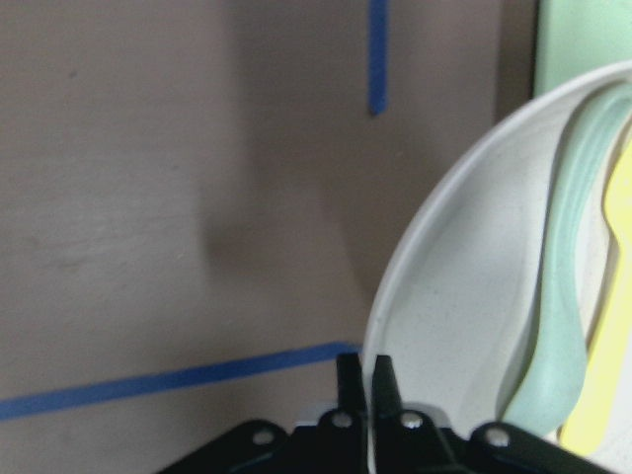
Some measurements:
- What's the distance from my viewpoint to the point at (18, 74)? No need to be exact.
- 20 cm.
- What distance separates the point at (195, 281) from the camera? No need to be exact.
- 23 cm.
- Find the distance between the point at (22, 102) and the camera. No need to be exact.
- 20 cm.
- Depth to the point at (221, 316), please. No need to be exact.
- 24 cm.
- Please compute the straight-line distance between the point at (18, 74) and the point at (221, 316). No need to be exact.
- 14 cm.
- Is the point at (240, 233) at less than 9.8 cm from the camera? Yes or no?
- No.
